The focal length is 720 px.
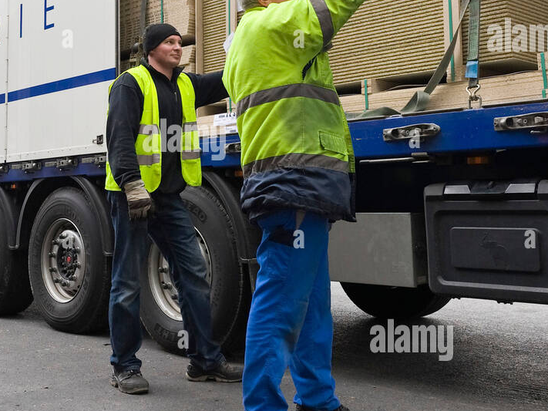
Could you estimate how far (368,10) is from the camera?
389 centimetres

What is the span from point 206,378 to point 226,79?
176 centimetres

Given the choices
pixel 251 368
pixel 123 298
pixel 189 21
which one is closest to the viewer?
pixel 251 368

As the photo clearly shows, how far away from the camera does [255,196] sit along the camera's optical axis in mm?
2834

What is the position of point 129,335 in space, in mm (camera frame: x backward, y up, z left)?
(-3869, -705, 778)

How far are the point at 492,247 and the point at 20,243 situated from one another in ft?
12.7

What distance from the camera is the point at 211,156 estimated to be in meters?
4.46

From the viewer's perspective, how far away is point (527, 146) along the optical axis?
325 cm

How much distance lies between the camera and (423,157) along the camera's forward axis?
12.3 ft

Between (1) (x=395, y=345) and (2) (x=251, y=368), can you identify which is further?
(1) (x=395, y=345)

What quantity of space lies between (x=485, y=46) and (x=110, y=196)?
207 cm

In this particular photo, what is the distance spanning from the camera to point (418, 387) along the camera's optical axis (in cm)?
401

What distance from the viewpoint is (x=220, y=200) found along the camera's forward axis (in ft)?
14.7

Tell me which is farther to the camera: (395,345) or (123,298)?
(395,345)

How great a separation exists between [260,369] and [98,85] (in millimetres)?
2862

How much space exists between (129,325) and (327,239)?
146 cm

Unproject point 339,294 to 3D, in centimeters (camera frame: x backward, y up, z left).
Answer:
(-806, -97, -70)

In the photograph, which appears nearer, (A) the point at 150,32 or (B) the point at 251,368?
(B) the point at 251,368

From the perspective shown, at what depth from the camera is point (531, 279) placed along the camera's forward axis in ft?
10.7

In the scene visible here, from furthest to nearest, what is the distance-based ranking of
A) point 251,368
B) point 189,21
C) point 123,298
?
point 189,21, point 123,298, point 251,368

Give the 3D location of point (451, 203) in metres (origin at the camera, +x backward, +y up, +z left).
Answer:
(-3.51, 0.01, -0.82)

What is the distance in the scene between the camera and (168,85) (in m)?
3.98

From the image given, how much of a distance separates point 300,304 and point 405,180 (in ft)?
4.84
